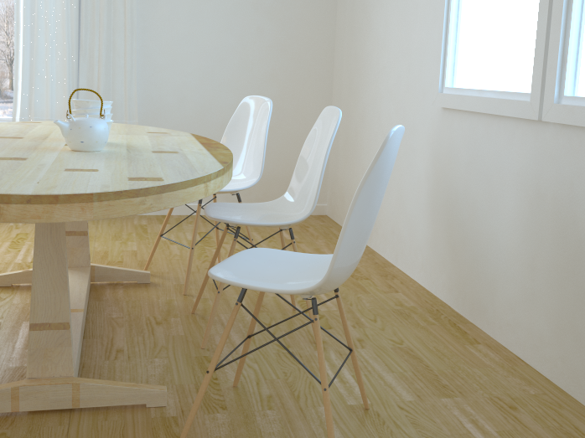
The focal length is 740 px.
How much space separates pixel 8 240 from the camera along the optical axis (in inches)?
168

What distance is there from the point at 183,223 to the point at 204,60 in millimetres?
1117

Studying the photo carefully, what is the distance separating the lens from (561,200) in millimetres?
2531

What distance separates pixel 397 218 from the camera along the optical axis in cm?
404

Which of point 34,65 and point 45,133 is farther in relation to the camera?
point 34,65

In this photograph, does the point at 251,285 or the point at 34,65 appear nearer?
the point at 251,285

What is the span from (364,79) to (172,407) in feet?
9.27

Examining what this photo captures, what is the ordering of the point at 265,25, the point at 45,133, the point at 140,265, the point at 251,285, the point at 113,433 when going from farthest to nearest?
the point at 265,25, the point at 140,265, the point at 45,133, the point at 113,433, the point at 251,285

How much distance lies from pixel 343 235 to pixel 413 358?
108cm

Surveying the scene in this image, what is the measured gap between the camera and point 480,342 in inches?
117

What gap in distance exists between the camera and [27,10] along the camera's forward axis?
15.3 feet

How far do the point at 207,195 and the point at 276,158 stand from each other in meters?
3.17

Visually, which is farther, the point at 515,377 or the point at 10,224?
the point at 10,224

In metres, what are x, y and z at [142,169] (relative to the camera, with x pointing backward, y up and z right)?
(-2.15, 0.14, -0.43)

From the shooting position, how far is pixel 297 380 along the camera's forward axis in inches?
99.5

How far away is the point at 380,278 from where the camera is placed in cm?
382

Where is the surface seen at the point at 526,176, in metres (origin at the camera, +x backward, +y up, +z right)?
(-2.74, 0.16, 0.87)

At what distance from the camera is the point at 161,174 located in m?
2.07

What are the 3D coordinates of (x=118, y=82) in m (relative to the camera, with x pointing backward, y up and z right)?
(-4.86, 0.90, -1.14)

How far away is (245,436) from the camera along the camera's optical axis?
84.1 inches

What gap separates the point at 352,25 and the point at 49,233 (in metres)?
3.16

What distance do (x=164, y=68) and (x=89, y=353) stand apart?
275cm

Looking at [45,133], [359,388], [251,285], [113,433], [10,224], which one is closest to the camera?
[251,285]
